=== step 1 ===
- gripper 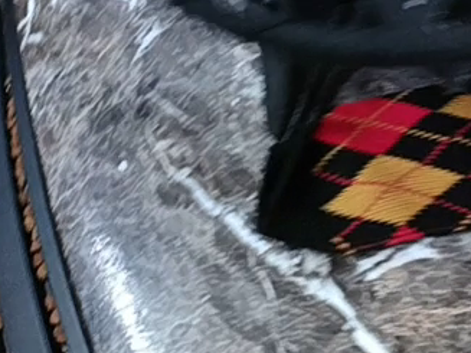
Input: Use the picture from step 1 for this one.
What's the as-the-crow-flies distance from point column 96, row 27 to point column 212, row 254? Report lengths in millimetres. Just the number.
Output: 181
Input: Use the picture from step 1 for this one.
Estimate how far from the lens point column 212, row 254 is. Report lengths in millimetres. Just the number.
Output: 201
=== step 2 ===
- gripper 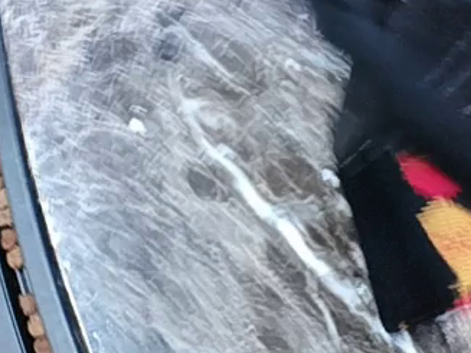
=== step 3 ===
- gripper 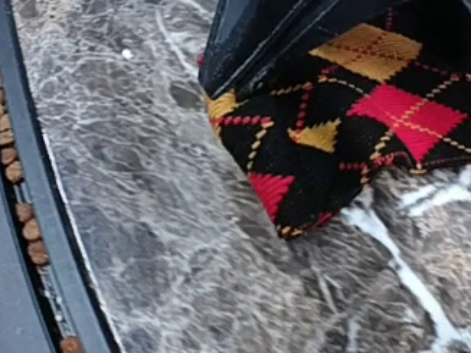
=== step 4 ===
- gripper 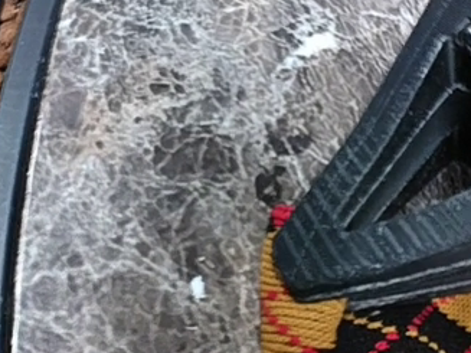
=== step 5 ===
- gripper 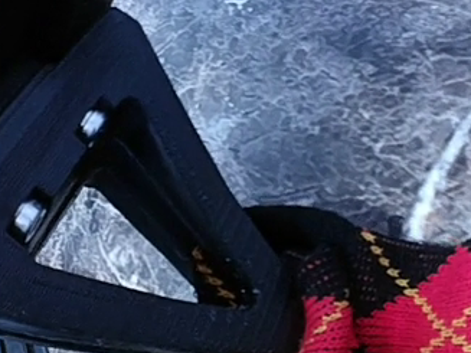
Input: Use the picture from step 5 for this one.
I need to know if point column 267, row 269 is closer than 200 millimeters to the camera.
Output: yes
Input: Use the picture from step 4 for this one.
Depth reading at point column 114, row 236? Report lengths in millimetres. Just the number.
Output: 111
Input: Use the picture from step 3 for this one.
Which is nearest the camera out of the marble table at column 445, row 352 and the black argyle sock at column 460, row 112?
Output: marble table
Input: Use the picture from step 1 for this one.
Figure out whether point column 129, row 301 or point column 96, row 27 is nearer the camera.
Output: point column 129, row 301
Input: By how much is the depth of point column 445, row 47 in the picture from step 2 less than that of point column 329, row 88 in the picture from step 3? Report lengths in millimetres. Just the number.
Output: 66
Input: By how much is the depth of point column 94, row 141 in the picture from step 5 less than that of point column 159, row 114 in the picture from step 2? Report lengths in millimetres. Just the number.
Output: 90
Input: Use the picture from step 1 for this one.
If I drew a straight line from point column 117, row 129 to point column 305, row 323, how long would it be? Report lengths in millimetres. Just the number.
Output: 137
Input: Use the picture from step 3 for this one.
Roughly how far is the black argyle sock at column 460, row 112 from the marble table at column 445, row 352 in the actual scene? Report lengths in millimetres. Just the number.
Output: 92
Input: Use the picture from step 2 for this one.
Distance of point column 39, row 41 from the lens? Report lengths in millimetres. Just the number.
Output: 186
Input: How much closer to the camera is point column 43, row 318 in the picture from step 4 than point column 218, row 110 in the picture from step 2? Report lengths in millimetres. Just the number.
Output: 79
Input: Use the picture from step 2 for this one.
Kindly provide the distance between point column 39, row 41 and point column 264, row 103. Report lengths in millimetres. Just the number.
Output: 95
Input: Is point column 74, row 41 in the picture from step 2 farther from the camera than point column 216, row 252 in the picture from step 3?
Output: yes
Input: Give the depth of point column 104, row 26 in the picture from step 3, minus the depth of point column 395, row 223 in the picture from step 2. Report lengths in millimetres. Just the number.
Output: 38
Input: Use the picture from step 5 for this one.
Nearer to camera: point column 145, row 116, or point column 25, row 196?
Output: point column 25, row 196
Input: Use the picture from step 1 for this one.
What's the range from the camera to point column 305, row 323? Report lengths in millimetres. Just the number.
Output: 178
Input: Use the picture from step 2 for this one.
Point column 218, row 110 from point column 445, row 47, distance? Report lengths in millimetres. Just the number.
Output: 88
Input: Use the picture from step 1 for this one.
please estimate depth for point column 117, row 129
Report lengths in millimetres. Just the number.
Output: 250
